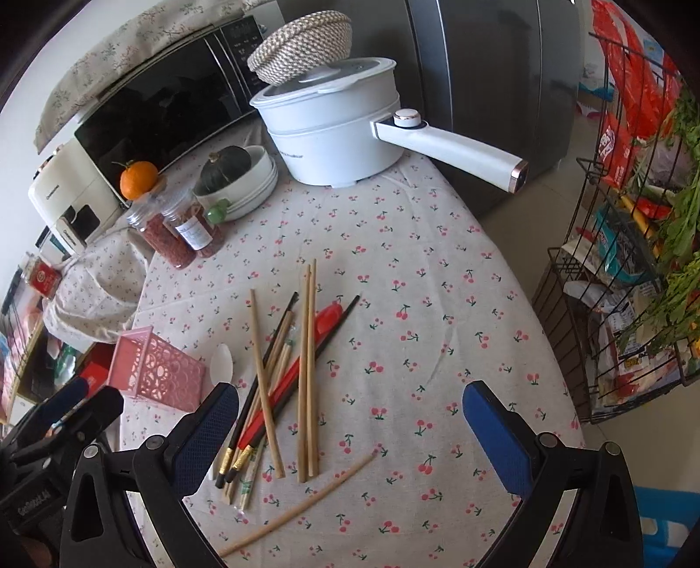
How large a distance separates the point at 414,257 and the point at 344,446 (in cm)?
22.1

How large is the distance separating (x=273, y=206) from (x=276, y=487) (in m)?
0.415

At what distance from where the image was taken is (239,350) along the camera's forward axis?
30.3cm

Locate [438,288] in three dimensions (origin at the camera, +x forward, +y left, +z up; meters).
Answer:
(0.283, -0.094, 0.021)

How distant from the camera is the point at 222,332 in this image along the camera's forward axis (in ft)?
1.059

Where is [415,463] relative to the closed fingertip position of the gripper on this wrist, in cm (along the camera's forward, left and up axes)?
(7.1, -5.3, -9.8)

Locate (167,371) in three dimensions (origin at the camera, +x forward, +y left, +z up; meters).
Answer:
(0.236, 0.200, -0.070)

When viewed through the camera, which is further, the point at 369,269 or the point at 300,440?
the point at 369,269

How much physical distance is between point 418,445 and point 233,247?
384mm

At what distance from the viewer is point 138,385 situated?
18.9cm

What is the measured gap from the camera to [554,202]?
681mm

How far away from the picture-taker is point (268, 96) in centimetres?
29.5

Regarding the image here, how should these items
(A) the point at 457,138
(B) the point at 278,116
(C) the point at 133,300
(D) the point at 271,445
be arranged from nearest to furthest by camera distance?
(D) the point at 271,445
(A) the point at 457,138
(B) the point at 278,116
(C) the point at 133,300

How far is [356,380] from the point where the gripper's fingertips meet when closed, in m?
0.129

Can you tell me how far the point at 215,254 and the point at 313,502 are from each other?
391 millimetres

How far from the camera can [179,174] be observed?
481 millimetres

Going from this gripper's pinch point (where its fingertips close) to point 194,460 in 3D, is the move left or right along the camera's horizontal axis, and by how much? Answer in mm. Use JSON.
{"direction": "left", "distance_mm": 53}

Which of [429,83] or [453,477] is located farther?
[429,83]

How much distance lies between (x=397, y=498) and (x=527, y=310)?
22.2 centimetres

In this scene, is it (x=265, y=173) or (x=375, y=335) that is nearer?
(x=375, y=335)

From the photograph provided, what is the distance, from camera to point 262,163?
388mm

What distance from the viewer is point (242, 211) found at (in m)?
0.409

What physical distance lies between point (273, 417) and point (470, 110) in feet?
1.944

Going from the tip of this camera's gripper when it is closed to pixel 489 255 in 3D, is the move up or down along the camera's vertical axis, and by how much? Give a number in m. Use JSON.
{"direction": "up", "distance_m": 0.098}

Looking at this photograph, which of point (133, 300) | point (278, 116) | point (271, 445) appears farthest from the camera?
point (133, 300)

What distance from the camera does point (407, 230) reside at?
0.334 metres

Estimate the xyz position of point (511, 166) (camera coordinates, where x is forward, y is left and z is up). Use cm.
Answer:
(21.2, -16.3, 14.4)
